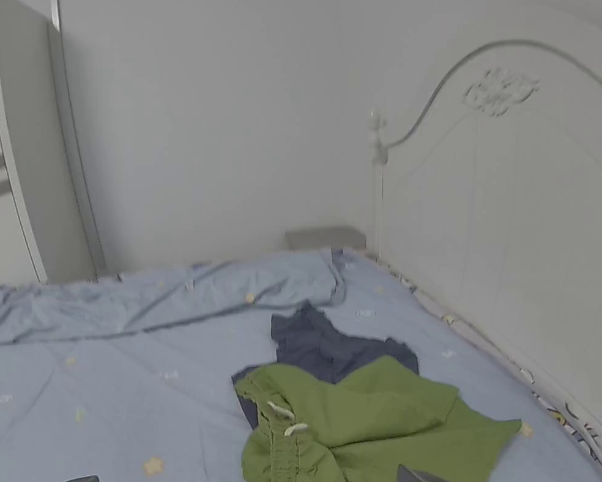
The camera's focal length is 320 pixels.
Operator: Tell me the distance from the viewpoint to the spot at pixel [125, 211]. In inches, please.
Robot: Maybe 66.9 inches.
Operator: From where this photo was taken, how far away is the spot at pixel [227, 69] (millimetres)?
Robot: It's about 1643 millimetres away.
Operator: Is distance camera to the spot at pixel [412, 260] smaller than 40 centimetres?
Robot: no
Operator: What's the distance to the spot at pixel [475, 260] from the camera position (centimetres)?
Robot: I'd say 74.1 centimetres.
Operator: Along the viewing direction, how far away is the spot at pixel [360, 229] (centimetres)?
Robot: Estimated at 185.4 centimetres.
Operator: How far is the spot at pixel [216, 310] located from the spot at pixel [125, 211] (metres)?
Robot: That's roughly 1.215 metres.
